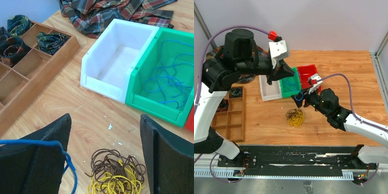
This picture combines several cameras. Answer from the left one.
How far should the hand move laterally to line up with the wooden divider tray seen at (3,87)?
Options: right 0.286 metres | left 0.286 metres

left 0.286 metres

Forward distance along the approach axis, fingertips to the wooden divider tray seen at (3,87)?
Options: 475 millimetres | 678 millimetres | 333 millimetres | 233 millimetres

233 millimetres

